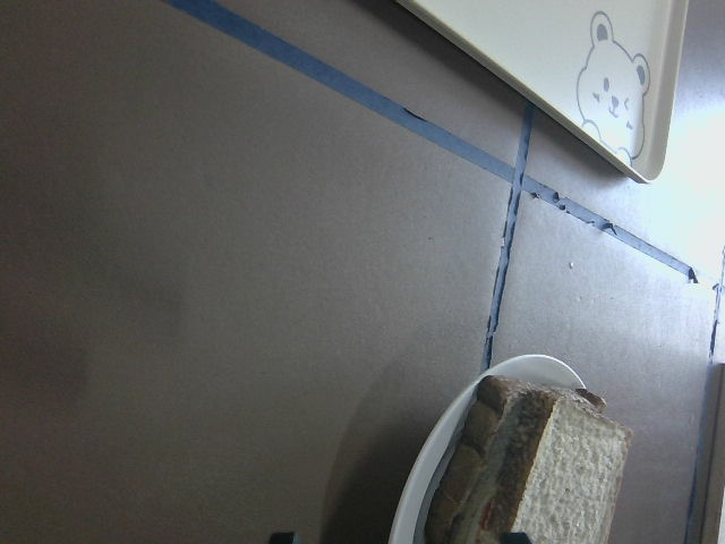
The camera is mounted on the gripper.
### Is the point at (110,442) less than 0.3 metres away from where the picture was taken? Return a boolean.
true

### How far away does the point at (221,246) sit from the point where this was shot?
about 0.218 metres

